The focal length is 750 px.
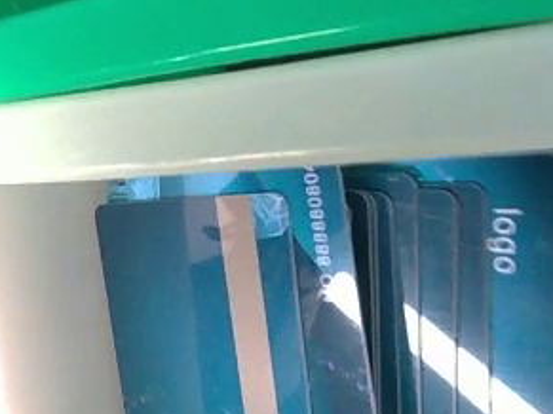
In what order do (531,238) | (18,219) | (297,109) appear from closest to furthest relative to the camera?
(297,109) < (531,238) < (18,219)

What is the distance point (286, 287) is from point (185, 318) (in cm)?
2.8

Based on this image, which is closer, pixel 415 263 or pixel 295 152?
pixel 295 152

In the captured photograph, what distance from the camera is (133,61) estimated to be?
8.5 cm

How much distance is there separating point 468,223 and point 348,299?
25 mm

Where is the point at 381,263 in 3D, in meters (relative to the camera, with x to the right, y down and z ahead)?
(0.019, 0.011, 0.146)

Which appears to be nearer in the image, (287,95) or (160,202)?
(287,95)

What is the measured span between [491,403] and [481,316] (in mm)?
17

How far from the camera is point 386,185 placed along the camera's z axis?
5.69 inches

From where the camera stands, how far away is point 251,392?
0.525 feet

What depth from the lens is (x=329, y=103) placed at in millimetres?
76

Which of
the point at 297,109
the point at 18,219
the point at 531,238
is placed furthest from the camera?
the point at 18,219

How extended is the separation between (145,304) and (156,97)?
3.74 inches

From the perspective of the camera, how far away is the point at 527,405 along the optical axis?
0.460 feet

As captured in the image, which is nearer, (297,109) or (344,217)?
(297,109)

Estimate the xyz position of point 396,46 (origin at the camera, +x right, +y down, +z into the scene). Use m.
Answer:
(0.011, -0.015, 0.074)

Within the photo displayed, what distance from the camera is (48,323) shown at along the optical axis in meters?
0.16

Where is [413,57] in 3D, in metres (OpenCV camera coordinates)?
(0.012, -0.013, 0.072)

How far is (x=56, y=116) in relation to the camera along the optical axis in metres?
0.09

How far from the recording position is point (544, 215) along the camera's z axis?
13.4cm

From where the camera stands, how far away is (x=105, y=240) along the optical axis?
0.17 m
